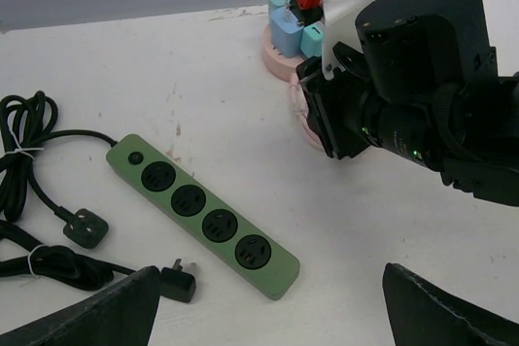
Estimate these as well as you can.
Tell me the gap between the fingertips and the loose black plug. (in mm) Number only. 244
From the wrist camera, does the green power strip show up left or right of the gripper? left
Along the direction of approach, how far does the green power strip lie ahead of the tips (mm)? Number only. 162
